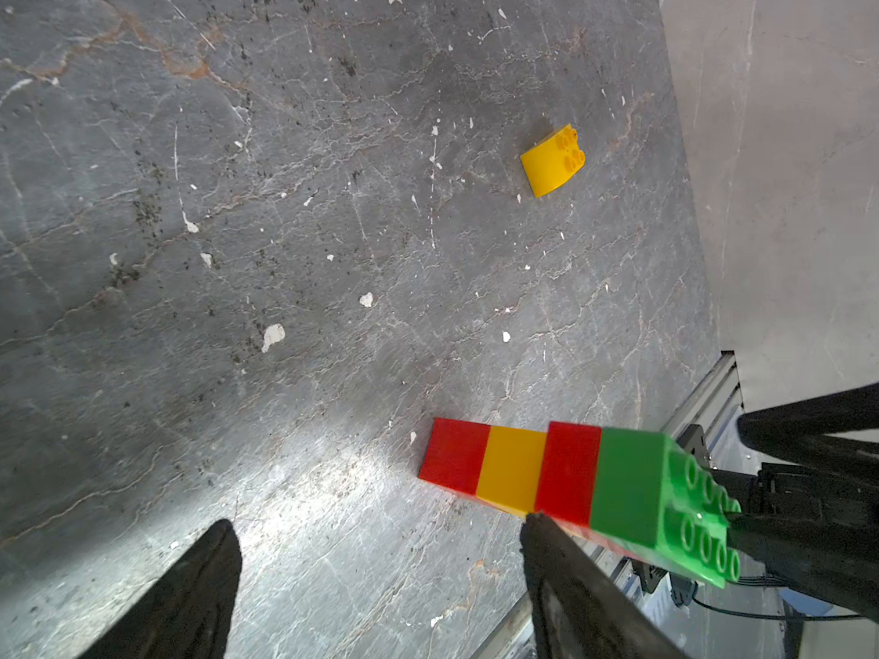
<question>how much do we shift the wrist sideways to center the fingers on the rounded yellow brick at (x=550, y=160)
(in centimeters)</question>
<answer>Best guess: 12 centimeters to the right.</answer>
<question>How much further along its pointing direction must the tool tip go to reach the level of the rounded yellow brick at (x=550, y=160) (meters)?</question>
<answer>The rounded yellow brick at (x=550, y=160): 0.24 meters.</answer>
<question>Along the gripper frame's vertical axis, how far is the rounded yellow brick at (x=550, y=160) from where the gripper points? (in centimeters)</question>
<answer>Move 6 centimeters up.</answer>
